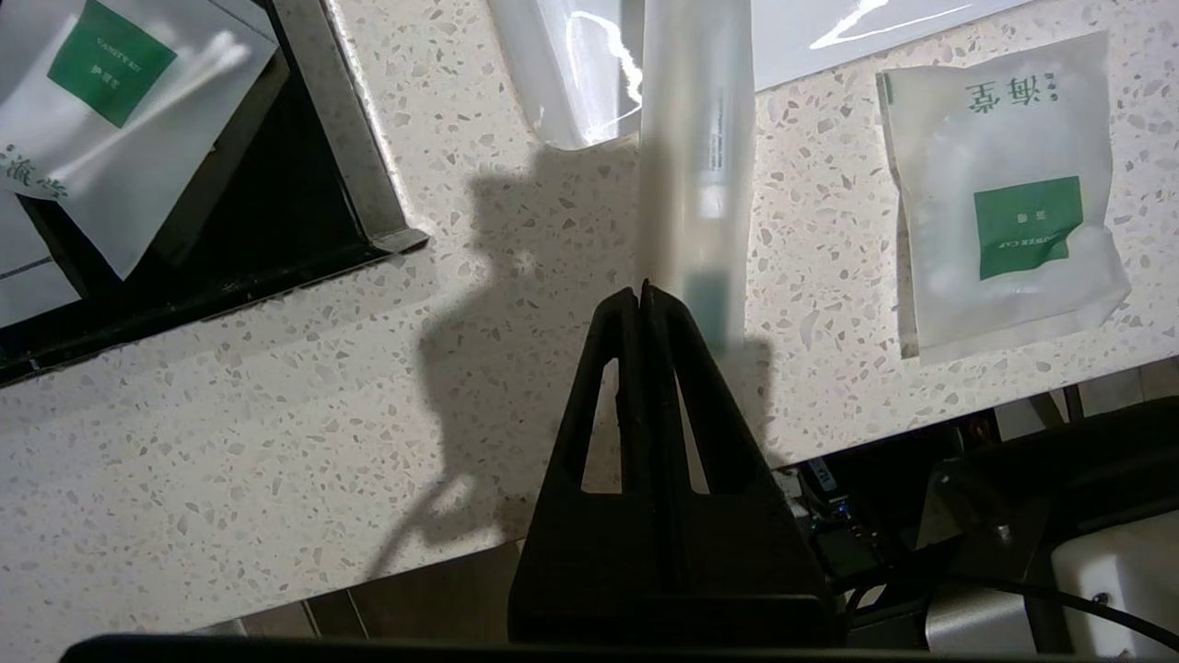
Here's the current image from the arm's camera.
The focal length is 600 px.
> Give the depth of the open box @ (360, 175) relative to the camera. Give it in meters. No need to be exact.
About 0.18 meters.
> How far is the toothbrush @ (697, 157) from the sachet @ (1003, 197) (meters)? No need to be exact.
I get 0.09 meters.
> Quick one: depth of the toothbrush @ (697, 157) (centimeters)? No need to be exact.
Around 19 centimeters.
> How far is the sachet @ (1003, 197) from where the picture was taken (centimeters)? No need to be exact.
Depth: 18 centimeters.
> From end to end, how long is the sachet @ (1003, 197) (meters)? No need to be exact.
Approximately 0.09 meters.
